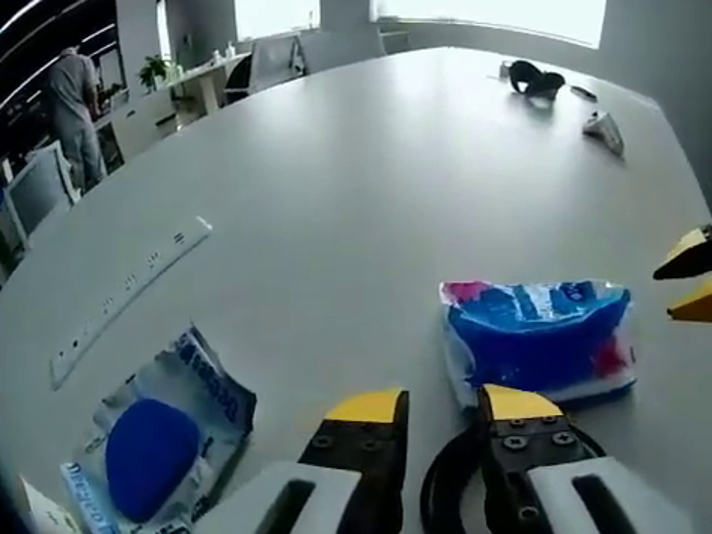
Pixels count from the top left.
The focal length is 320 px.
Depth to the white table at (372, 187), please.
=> 36.7 cm
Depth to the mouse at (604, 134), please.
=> 40.5 cm
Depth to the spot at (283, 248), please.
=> 31.0 cm
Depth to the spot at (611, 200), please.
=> 29.8 cm
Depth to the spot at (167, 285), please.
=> 29.9 cm
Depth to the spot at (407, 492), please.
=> 14.7 cm
